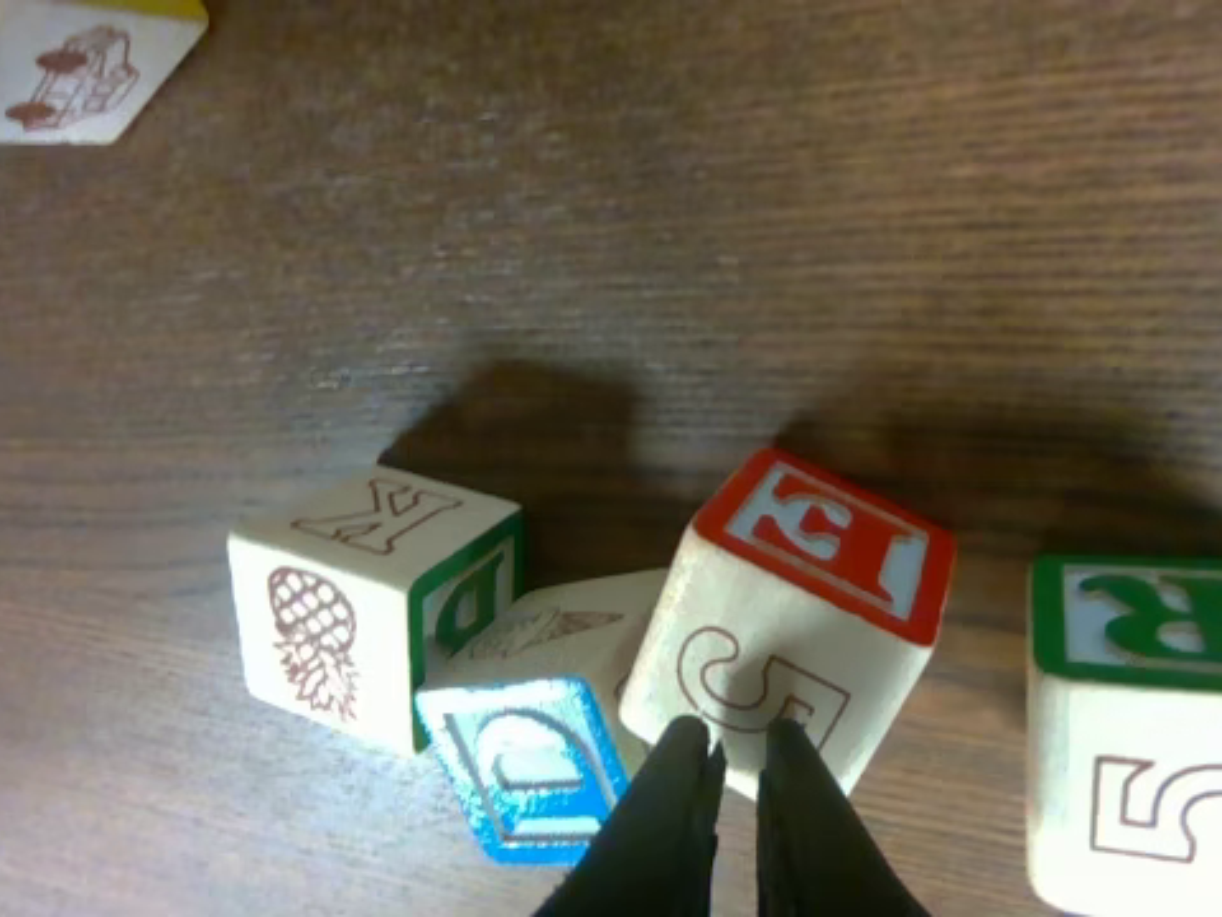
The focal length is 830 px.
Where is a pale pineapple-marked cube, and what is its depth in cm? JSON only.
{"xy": [372, 571], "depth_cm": 11.0}
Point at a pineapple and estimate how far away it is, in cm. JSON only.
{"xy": [316, 622], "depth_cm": 11.5}
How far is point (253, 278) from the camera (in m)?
0.137
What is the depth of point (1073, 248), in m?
0.097
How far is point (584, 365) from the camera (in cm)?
12.3
